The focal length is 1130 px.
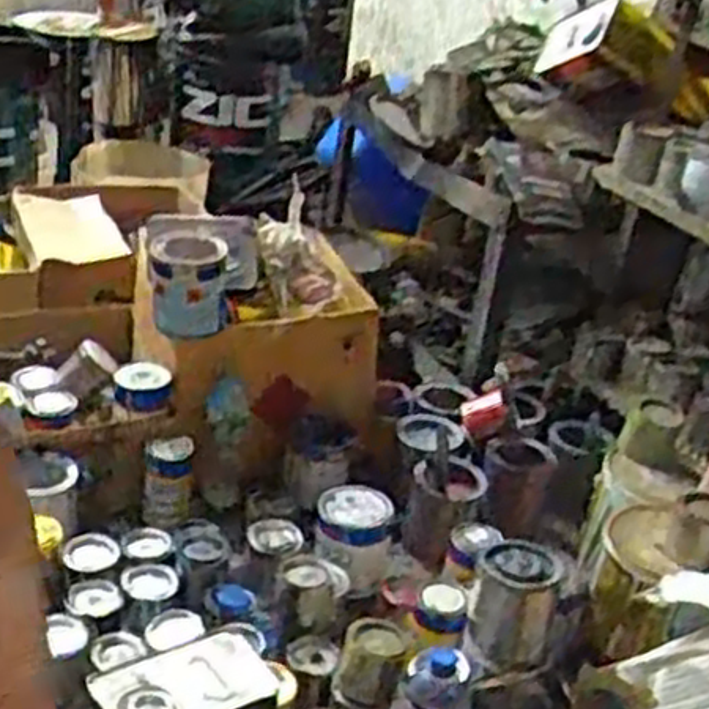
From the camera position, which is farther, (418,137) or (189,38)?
(189,38)

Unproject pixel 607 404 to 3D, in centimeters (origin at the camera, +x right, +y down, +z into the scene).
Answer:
(38.6, 7.8, 175.3)

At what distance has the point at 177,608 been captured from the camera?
4.547 ft

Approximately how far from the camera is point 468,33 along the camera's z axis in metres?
2.42

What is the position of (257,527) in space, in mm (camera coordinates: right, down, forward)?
(-134, 240, 1549)

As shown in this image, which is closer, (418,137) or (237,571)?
(237,571)

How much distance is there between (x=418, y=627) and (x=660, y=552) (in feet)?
1.03

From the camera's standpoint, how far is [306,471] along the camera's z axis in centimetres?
159.7

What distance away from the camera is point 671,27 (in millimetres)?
1712

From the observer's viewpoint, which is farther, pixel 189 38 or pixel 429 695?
pixel 189 38

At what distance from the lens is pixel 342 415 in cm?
165.8

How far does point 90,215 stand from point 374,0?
38.82 inches

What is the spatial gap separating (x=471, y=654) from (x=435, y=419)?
510 millimetres

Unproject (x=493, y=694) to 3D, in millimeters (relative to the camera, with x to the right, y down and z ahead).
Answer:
(136, 332, 1094)

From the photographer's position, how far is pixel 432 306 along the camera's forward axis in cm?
217.6

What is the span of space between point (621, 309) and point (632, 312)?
20 mm

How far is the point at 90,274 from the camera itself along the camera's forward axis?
1916 millimetres

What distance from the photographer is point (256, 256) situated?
1701 millimetres

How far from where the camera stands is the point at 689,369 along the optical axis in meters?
1.76

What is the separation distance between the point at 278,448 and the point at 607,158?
2.129ft

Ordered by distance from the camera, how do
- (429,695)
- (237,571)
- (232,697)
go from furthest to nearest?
(237,571)
(429,695)
(232,697)

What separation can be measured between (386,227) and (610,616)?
1.16m

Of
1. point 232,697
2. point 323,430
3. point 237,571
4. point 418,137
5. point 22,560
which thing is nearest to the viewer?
point 22,560
